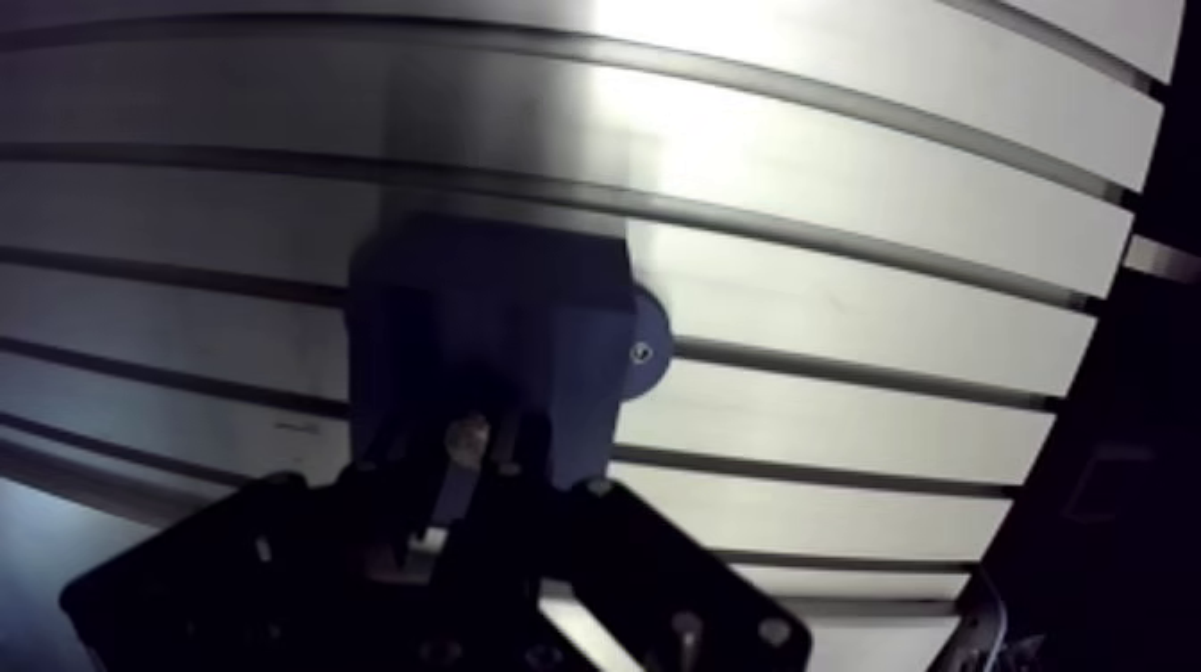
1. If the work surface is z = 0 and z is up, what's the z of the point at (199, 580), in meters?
0.153 m
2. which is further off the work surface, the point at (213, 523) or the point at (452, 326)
the point at (213, 523)
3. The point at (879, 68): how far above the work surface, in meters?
0.000 m
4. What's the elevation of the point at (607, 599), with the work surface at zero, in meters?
0.137 m
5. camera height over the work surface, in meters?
0.226 m
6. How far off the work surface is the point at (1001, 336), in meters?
0.000 m
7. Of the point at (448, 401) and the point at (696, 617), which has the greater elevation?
the point at (696, 617)
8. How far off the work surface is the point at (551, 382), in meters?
0.071 m
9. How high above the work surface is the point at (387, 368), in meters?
0.072 m
